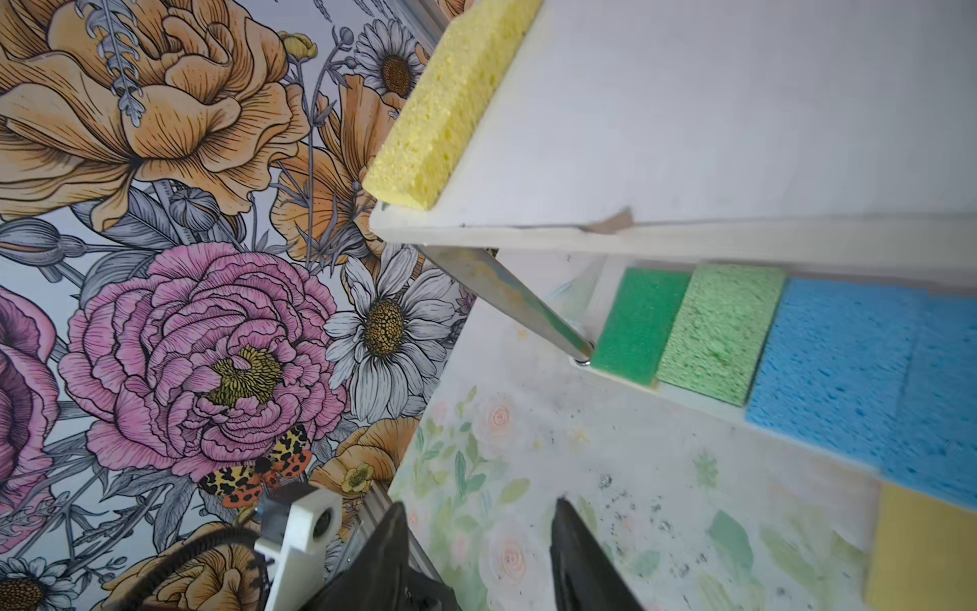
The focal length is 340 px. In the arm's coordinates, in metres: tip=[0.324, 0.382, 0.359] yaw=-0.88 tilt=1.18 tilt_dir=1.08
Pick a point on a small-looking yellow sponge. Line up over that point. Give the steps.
Small-looking yellow sponge: at (419, 156)
Going straight down, the gripper lands at: (726, 540)
Offset right in the image: about -0.022 m
Offset up in the image: about 0.156 m
Image right, in the arm's axes = (cos(yaw), sin(yaw)) = (cos(-0.88), sin(-0.88)) = (0.637, -0.771)
Image up, in the arm's axes = (-sin(yaw), cos(yaw)) = (0.771, 0.637)
Move = offset right * image right + offset up * image up = -0.022 * (0.637, -0.771) + 0.156 * (0.771, 0.637) = (0.106, 0.116) m
Target = tip + move = (0.324, 0.382) + (0.106, 0.116) = (0.430, 0.498) m
Distance to move = sqrt(0.106^2 + 0.116^2) = 0.157 m
Lined up before moving (within 0.02 m)? 0.157 >= 0.02, so no
